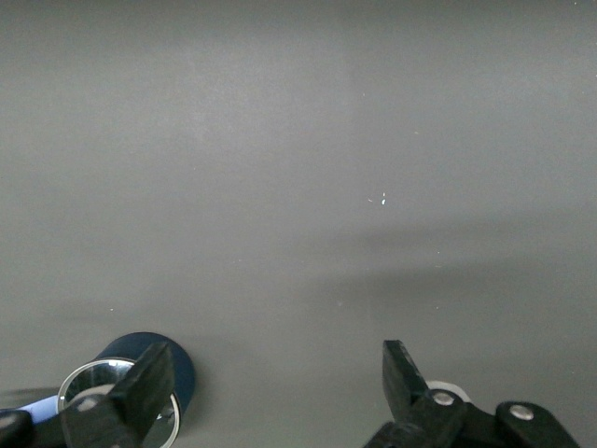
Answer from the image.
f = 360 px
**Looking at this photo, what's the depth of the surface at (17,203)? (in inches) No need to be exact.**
21 in

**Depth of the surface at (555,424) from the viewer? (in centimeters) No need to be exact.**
9 cm

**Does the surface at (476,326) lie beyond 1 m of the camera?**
no

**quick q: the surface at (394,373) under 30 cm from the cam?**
yes

